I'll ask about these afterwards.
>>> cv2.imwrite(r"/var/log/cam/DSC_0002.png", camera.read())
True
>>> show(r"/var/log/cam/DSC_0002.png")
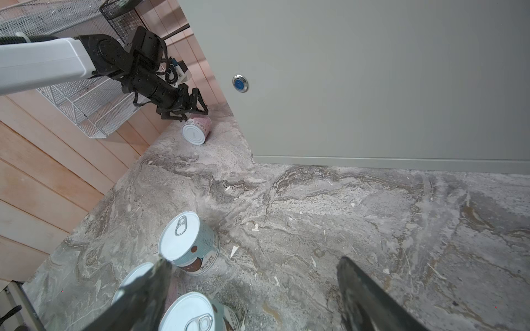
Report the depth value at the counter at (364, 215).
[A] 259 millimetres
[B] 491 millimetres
[A] 259 millimetres
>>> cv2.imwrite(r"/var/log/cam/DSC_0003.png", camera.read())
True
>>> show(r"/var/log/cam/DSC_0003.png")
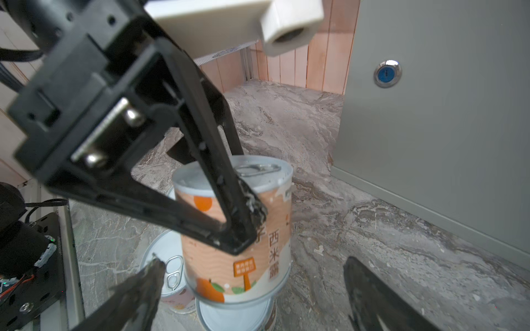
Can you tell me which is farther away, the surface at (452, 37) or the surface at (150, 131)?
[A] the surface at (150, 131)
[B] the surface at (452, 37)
[B] the surface at (452, 37)
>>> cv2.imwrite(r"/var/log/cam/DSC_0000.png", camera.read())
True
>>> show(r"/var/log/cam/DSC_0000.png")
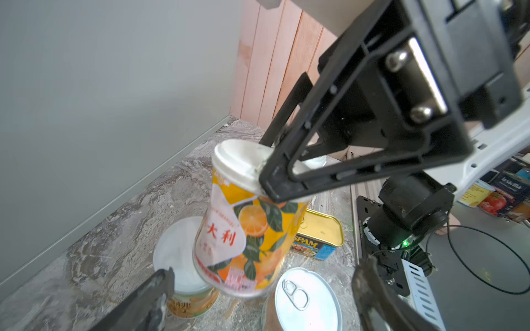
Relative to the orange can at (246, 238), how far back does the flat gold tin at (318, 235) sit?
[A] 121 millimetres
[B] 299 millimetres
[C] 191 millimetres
[C] 191 millimetres
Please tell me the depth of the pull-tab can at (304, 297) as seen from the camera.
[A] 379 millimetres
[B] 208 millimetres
[B] 208 millimetres
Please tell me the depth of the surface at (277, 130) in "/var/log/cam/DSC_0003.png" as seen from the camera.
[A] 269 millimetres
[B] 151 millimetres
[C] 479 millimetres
[C] 479 millimetres
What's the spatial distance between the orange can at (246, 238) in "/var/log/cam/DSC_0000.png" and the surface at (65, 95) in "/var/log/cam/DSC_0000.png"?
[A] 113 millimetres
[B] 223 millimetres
[B] 223 millimetres
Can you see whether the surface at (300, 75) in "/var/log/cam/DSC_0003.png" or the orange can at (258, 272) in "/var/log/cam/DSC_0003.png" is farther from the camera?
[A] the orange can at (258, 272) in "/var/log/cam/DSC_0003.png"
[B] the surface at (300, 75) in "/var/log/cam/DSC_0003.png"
[B] the surface at (300, 75) in "/var/log/cam/DSC_0003.png"
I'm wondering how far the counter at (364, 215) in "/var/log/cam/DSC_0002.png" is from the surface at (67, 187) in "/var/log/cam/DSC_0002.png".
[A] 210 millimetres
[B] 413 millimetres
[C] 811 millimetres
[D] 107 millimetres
[C] 811 millimetres
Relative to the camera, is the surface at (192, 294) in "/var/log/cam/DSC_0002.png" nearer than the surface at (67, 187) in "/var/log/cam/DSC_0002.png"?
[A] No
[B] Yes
[B] Yes
